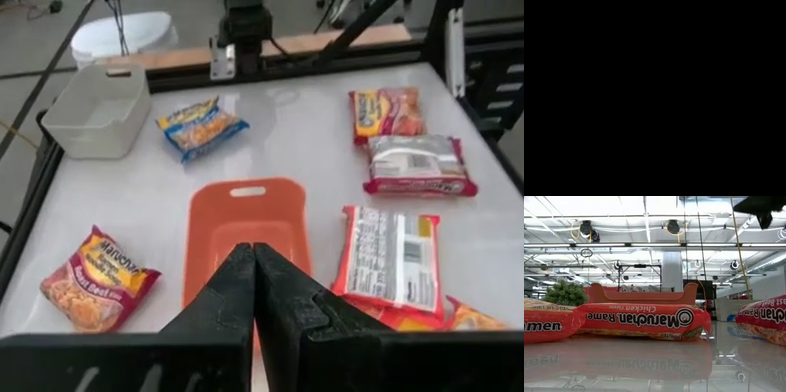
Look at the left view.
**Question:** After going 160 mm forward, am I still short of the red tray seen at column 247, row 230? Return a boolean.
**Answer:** True

